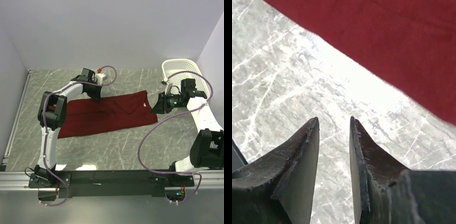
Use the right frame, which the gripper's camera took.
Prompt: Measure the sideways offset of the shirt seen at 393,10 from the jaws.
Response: Right 5.6cm.

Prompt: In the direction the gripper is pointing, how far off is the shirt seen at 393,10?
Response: Approx. 16.5cm.

